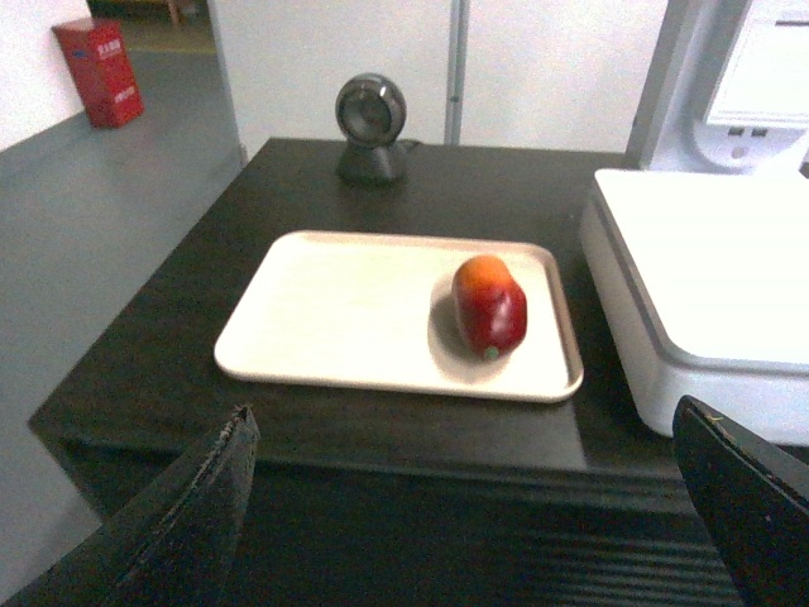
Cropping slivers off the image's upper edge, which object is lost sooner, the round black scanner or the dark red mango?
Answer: the round black scanner
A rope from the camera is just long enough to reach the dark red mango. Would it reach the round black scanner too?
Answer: no
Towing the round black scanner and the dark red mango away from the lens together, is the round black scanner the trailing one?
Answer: no
